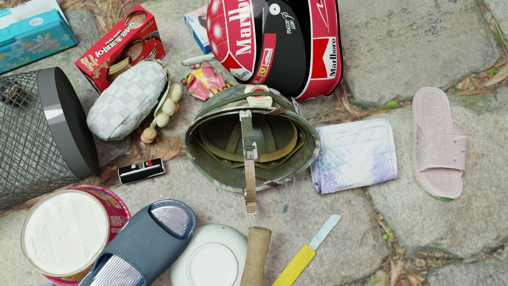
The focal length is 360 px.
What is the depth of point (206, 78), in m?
0.71
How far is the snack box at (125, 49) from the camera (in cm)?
68.2
